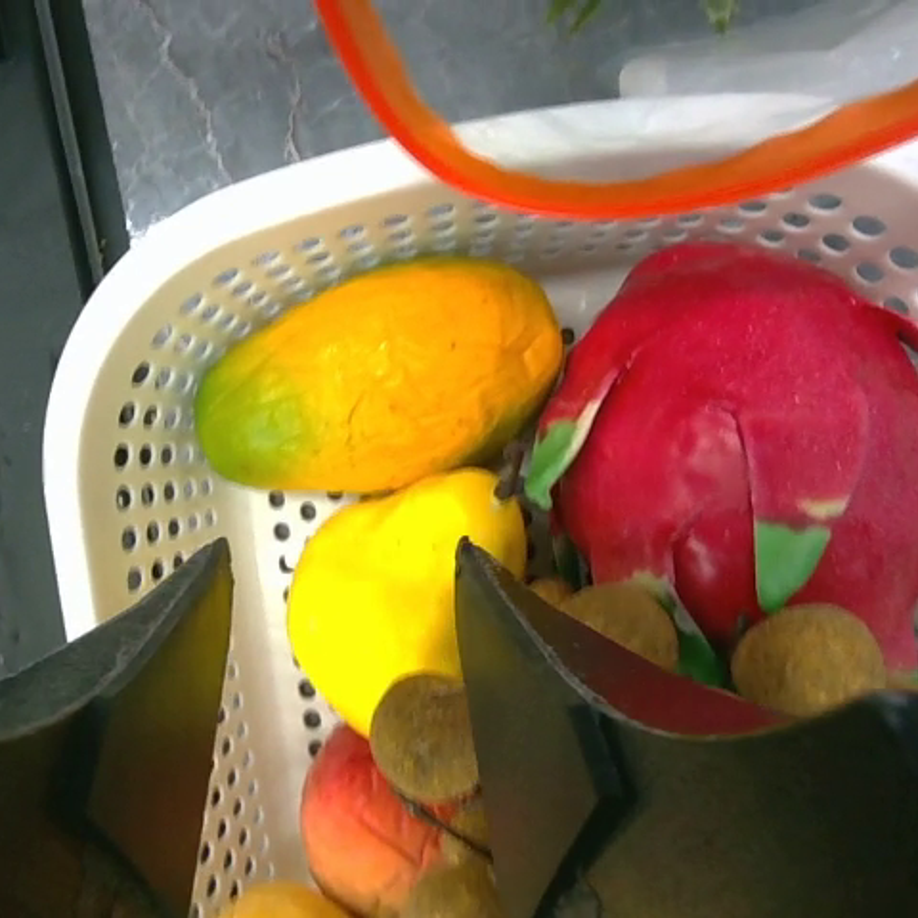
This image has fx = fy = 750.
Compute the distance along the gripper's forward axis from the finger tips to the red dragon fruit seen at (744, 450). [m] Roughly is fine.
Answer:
0.02 m
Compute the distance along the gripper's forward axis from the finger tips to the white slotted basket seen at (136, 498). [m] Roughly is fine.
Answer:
0.05 m
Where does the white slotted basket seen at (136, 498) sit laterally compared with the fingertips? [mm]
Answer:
Left by 59 mm
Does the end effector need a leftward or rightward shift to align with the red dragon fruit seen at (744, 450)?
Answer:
Right
